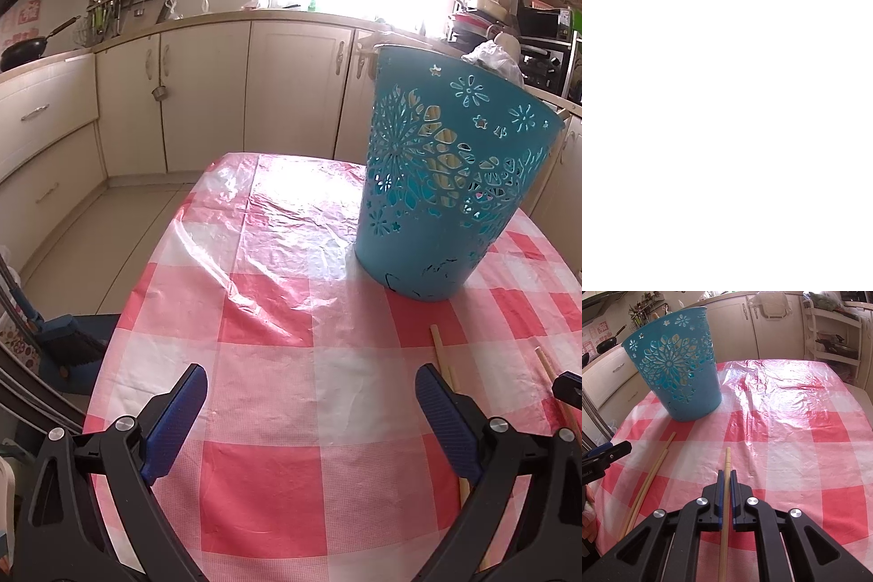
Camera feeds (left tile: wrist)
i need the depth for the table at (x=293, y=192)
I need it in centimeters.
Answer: 27.6 cm
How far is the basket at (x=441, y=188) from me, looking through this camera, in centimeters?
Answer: 12.3 cm
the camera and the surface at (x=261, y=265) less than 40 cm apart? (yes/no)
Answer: yes
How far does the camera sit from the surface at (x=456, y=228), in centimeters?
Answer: 13.5 cm
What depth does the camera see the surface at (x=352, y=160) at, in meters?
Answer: 1.035 m
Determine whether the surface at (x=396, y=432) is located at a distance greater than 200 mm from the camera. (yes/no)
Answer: no
